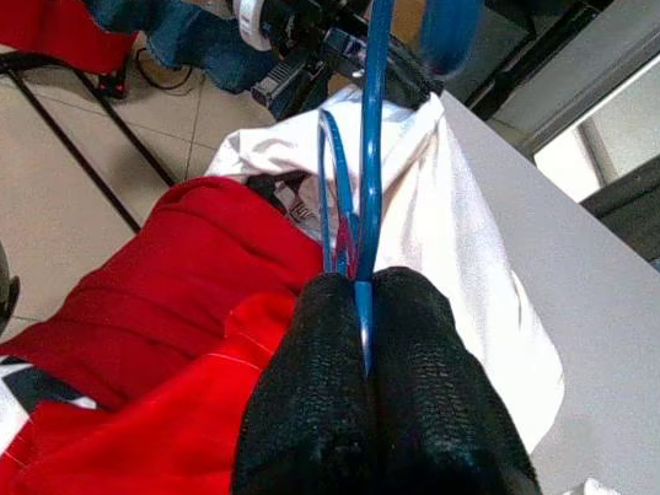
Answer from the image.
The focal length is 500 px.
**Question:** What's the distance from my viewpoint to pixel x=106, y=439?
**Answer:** 19.8 cm

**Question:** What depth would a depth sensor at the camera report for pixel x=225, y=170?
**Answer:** 34.2 cm

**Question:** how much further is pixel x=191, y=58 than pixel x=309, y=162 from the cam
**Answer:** 52.5 cm

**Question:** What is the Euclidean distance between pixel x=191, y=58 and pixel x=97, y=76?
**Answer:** 63.3 cm

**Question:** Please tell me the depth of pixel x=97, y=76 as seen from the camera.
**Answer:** 130.1 cm

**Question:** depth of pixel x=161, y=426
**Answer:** 20.6 cm

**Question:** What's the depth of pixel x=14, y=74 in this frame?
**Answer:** 118.7 cm

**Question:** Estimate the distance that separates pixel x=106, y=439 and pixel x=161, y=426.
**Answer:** 2.1 cm

